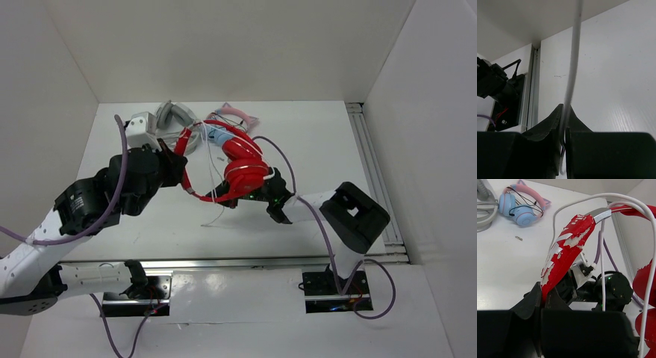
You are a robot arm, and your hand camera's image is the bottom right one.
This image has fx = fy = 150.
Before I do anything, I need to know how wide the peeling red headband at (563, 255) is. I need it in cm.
About 1.9 cm.

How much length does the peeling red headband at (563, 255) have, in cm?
About 6.3 cm.

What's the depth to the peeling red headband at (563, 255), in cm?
About 10.4 cm.

